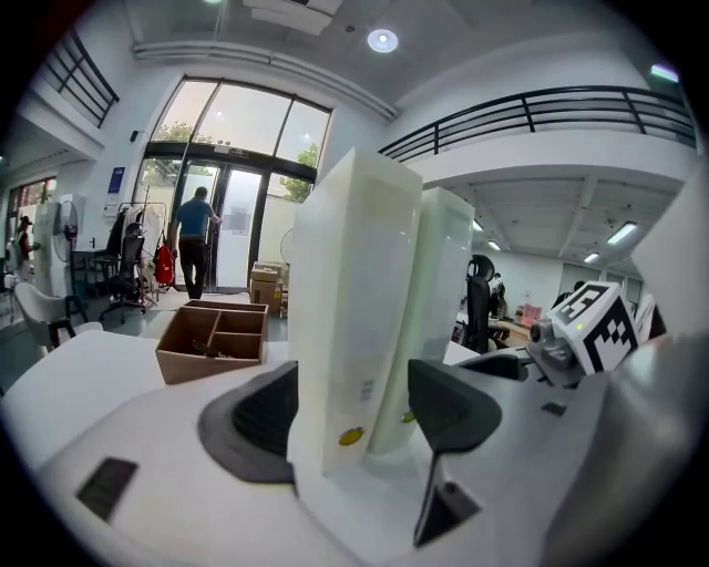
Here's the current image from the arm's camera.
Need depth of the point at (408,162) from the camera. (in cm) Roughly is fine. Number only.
279
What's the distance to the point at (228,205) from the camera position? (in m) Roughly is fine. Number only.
2.44
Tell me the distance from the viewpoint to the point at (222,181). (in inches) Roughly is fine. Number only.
89
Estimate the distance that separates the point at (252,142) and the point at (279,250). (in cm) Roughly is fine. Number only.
226
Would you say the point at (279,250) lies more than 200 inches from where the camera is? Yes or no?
No
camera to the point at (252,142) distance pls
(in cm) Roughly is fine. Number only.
233
